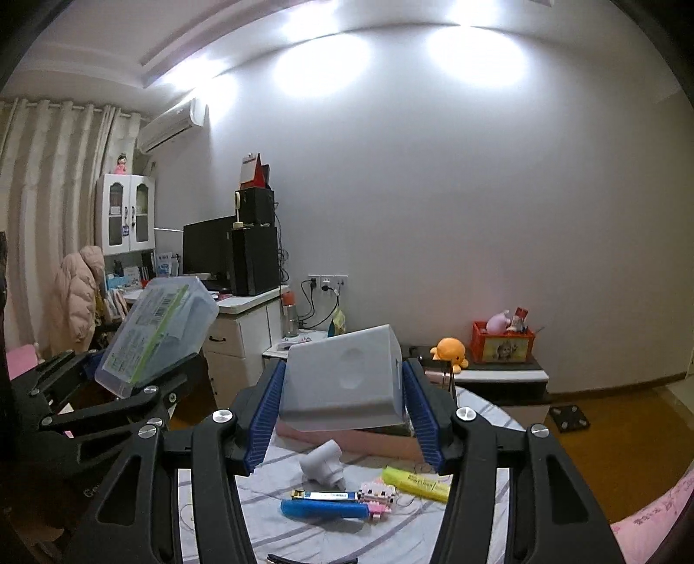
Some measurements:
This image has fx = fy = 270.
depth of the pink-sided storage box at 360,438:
339 mm
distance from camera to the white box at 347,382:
101 mm
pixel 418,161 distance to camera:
1276 mm
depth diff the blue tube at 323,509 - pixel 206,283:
-1456 mm
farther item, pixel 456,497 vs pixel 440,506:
Pixel 440,506
